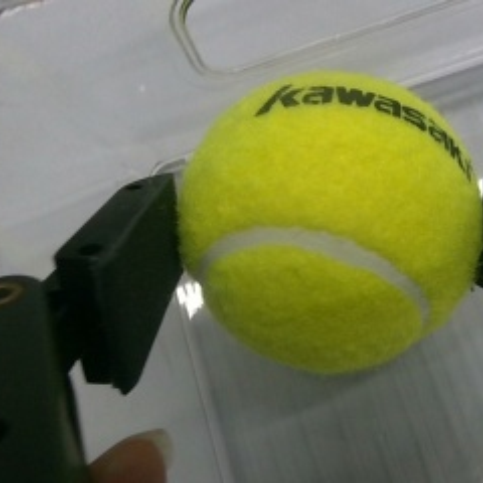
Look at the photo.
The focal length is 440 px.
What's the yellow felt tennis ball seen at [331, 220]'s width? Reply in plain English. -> Width-wise, the yellow felt tennis ball seen at [331, 220] comes in at 6.5 cm.
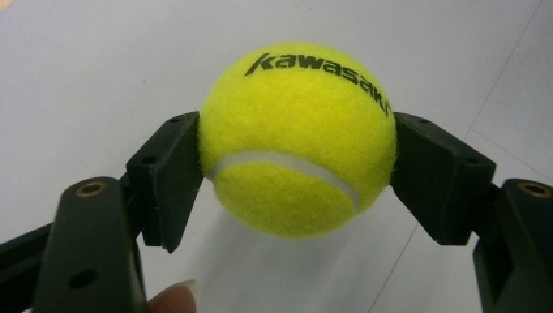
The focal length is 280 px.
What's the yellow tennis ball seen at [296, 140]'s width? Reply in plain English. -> Width-wise, the yellow tennis ball seen at [296, 140] comes in at 6.6 cm.
